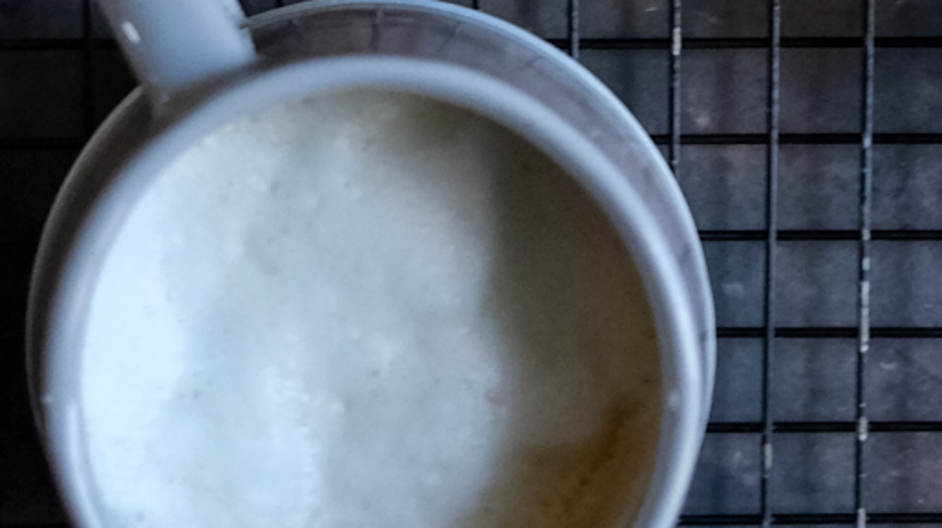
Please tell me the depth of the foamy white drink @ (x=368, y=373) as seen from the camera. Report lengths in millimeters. The depth is 489mm.
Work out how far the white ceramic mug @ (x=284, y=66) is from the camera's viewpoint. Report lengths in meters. The white ceramic mug @ (x=284, y=66) sits about 0.464m away.
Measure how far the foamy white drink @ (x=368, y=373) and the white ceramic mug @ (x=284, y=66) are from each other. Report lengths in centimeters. Close to 4.9cm.
